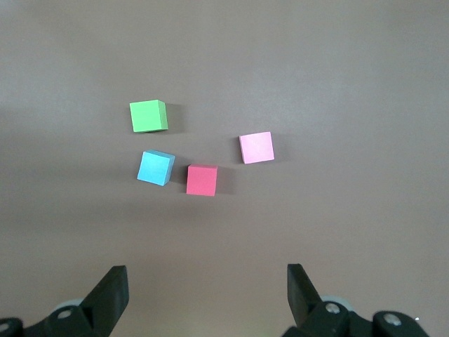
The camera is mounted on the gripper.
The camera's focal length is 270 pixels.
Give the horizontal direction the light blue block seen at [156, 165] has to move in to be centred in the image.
right

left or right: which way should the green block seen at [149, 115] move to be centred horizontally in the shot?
right

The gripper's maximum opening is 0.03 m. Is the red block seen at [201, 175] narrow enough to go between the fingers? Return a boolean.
false

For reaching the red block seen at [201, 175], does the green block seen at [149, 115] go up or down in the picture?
down

